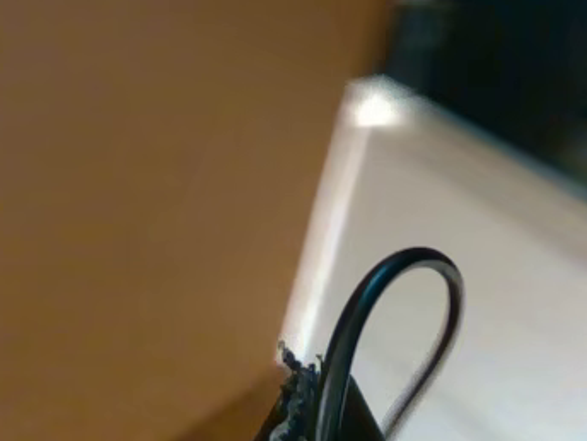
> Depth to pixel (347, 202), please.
59.3 cm
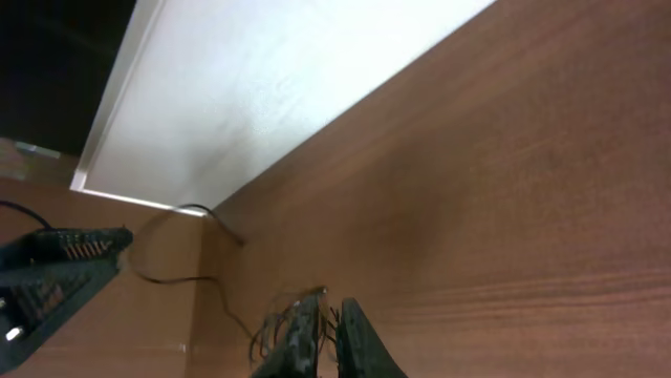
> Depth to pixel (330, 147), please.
71.5 cm
